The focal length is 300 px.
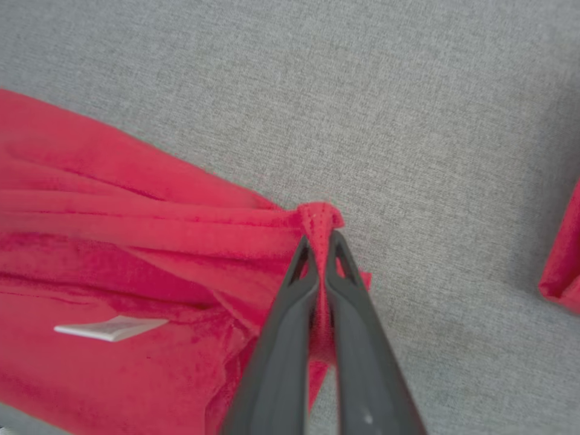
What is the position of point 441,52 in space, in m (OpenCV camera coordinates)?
(0.084, -0.091, 0.157)

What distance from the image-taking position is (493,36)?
0.517ft

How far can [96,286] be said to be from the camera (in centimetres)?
15.2

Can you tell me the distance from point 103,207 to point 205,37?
4.19 inches

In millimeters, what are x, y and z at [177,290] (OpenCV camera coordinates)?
(-54, 35, 146)

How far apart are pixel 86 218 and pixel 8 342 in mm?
79

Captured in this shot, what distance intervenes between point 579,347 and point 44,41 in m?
0.334

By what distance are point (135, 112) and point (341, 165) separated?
114 mm

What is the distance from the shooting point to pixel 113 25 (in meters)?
0.173

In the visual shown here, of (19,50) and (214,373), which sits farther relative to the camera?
(19,50)

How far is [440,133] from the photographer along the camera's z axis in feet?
0.492

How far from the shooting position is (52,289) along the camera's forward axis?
0.495 feet

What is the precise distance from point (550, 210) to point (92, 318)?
232 mm

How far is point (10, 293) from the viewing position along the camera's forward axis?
152 millimetres

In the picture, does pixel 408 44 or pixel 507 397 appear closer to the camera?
pixel 507 397

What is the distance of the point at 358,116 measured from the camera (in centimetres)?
15.4

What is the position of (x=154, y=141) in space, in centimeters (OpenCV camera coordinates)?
(-7.1, -4.0, 16.1)

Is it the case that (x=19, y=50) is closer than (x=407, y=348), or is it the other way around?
(x=407, y=348)

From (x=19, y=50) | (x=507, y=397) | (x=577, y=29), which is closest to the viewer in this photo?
(x=507, y=397)

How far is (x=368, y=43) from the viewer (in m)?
0.160

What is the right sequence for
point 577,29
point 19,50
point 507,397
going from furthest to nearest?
point 19,50, point 577,29, point 507,397

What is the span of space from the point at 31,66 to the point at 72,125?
0.055m

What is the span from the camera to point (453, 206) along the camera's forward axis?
0.475ft
